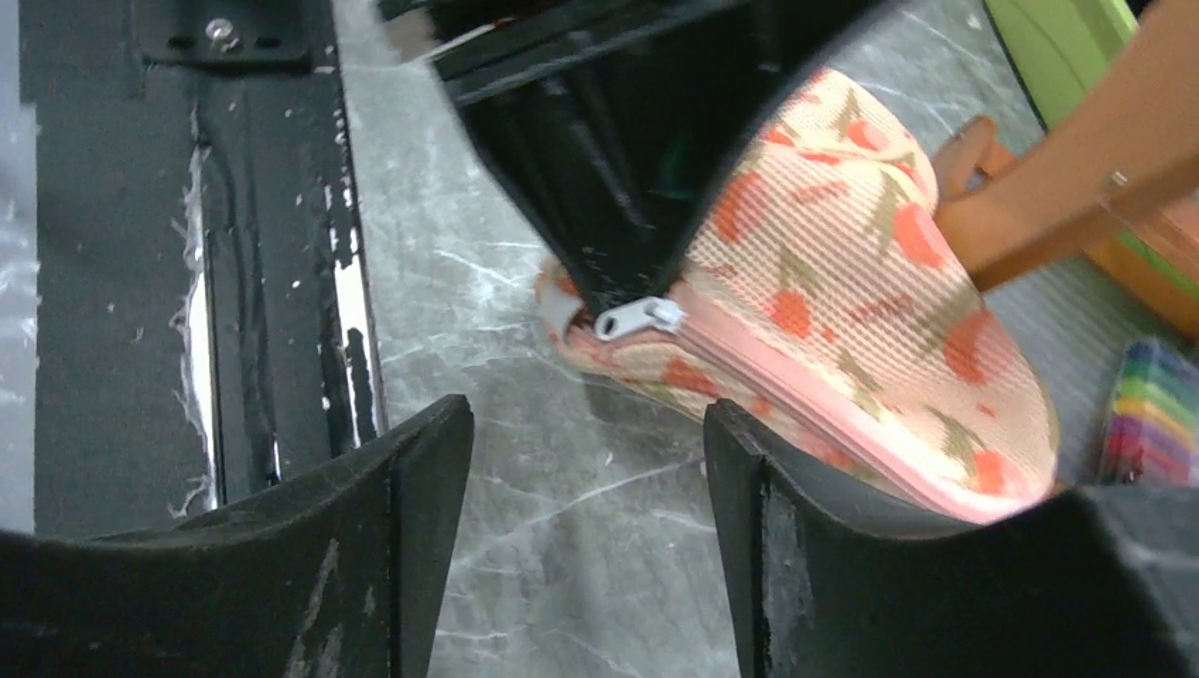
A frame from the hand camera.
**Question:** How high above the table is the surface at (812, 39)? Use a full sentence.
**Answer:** The surface at (812, 39) is 19.4 centimeters above the table.

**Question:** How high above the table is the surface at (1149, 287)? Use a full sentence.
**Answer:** The surface at (1149, 287) is 2.7 centimeters above the table.

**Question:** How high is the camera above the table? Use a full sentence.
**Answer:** The camera is 26.4 centimeters above the table.

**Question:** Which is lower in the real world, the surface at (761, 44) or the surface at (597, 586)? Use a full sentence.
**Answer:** Of the surface at (761, 44) and the surface at (597, 586), the surface at (597, 586) is lower.

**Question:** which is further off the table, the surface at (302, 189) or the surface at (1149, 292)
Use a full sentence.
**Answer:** The one that's higher is the surface at (1149, 292).

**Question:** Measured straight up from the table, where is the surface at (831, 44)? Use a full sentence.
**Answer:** Measured up from the table, the surface at (831, 44) is at 19.5 centimeters.

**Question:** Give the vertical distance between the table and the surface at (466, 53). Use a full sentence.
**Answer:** Relative to the table, the height of the surface at (466, 53) is 16.8 centimeters.

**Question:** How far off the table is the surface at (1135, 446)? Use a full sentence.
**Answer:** The surface at (1135, 446) is 3.4 centimeters above the table.

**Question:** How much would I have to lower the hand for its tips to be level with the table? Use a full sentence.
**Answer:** The fingertips are 12.1 centimeters off the table.

